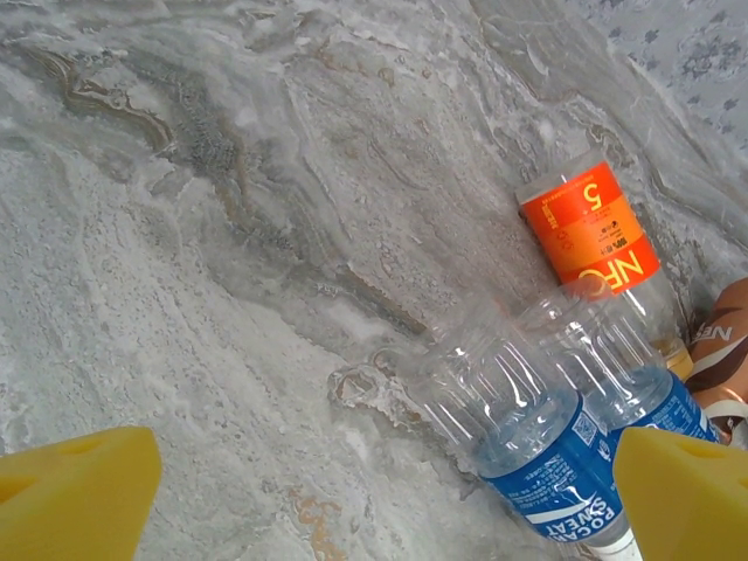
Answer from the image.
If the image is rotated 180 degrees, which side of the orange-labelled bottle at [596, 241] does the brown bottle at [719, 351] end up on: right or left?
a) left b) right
a

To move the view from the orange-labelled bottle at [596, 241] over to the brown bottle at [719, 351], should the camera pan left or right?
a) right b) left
a

